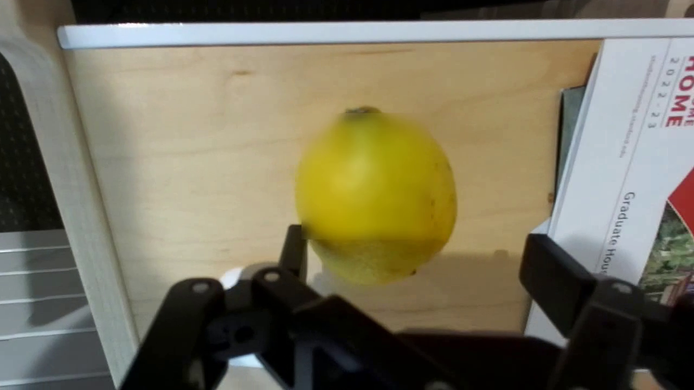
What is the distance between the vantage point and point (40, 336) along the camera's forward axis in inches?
19.91

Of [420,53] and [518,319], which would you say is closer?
[420,53]

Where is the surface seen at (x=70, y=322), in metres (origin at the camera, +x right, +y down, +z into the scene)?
(-0.366, 0.166, 0.528)

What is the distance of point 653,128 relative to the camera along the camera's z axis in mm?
202

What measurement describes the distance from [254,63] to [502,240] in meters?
0.164

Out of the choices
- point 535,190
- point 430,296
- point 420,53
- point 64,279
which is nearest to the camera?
point 420,53

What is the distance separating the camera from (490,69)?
0.618 ft

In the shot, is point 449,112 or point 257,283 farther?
point 449,112

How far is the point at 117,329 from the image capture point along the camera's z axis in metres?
0.216

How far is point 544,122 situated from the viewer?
20.2cm

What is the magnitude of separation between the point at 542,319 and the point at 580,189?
94 mm

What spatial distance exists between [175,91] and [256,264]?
0.095 m

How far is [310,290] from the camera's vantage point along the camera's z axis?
110mm

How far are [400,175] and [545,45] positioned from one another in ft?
0.338

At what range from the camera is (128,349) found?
22.2cm

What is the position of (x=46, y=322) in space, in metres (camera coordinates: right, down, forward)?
(-0.400, 0.168, 0.530)

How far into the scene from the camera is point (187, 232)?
0.664 feet

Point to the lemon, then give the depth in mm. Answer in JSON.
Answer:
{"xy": [377, 190], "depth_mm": 150}
